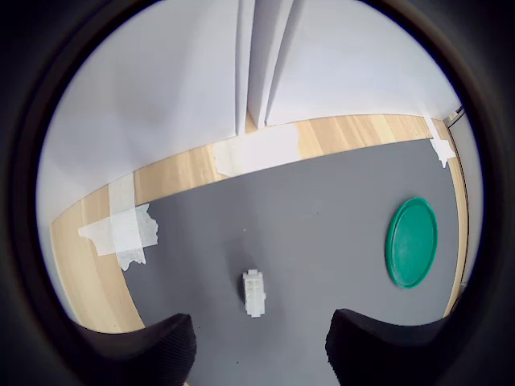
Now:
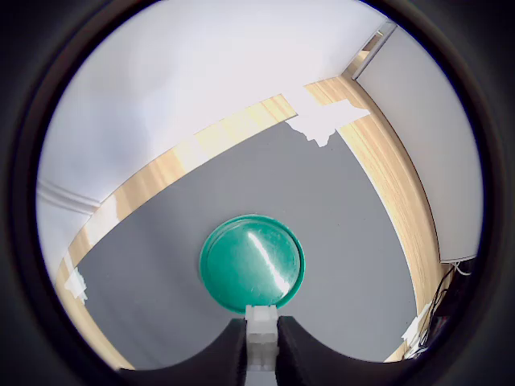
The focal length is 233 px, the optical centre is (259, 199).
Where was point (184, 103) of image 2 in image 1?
[408, 89]
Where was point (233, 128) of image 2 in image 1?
[406, 126]
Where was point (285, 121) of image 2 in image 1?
[429, 139]
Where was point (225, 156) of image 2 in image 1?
[406, 145]
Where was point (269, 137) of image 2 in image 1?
[424, 145]
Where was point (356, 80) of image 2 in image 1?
[449, 128]
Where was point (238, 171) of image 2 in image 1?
[413, 161]
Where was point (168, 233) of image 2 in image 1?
[367, 193]
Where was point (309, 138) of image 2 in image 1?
[439, 159]
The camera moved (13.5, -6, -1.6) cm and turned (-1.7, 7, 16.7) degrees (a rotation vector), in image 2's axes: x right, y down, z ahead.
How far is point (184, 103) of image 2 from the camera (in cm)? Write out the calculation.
In image 1: (408, 89)
Lens distortion: too large to triangulate
Depth ≈ 14.2 cm
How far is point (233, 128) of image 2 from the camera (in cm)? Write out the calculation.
In image 1: (406, 126)
Lens distortion: too large to triangulate
Depth ≈ 20.9 cm
